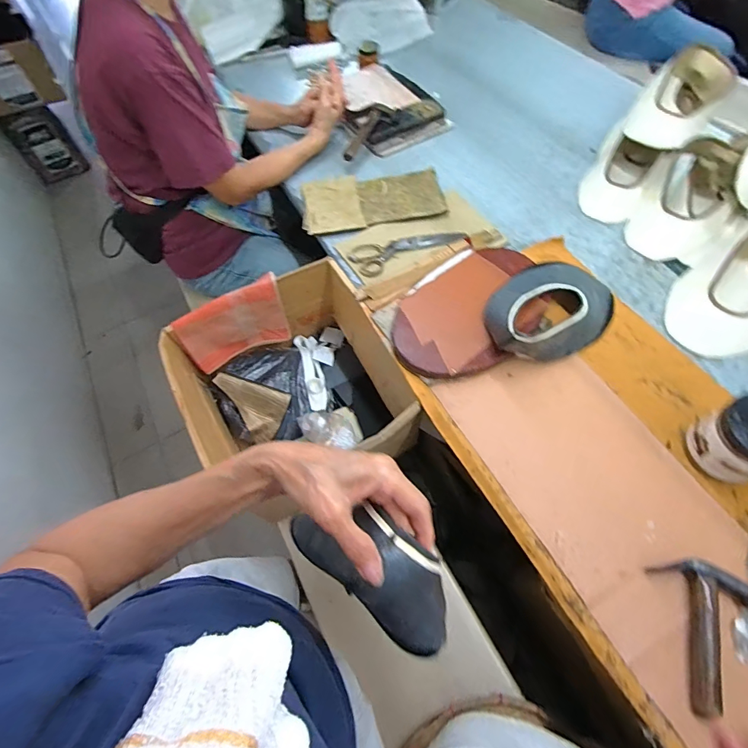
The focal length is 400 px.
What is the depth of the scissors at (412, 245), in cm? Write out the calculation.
Opposite edges: (350, 262), (469, 238)
Physical size parallel to the image plane ≈ 23.7 cm
Apparent size = √((469 − 350)² + (262 − 238)²) = 121 px
Distance = focal length × physical size / apparent size = 400 × 23.7 / 121 = 78.3 cm
